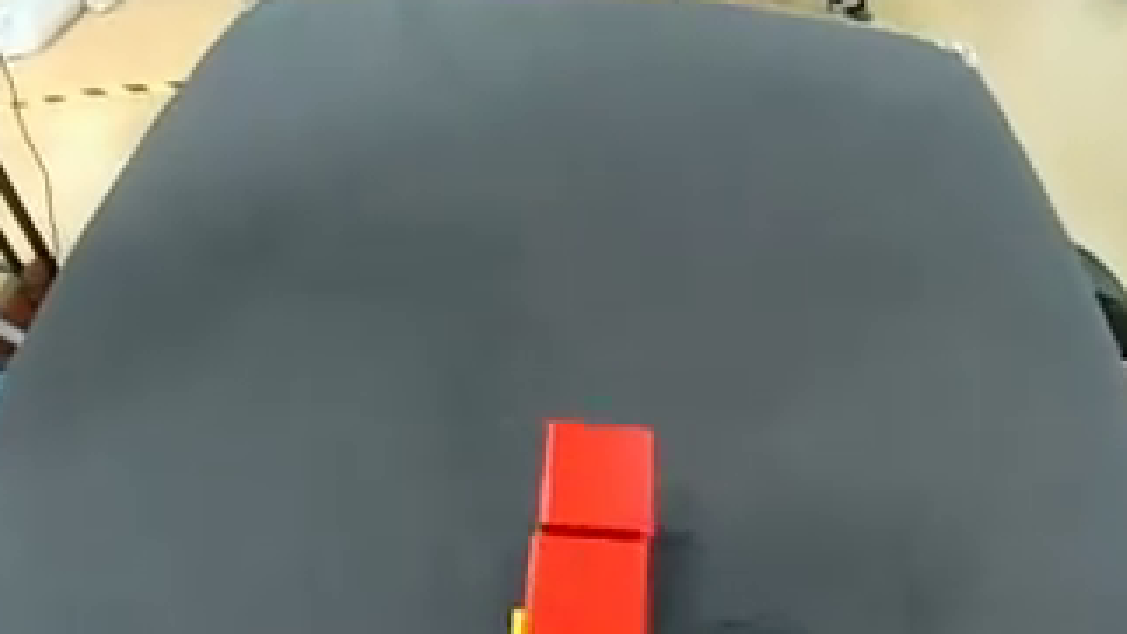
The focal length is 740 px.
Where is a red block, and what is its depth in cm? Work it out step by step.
Position in the image: (600, 467)
Edge pixels: (542, 476), (654, 482)
Apparent span = √((654 − 542)² + (482 − 476)²) = 112 px
Physical span ≈ 2.9 cm
Distance = focal length × physical span / apparent span = 740 × 2.9 / 112 = 19.2 cm
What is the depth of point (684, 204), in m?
0.425
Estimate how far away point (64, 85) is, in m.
1.762
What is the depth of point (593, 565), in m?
0.177
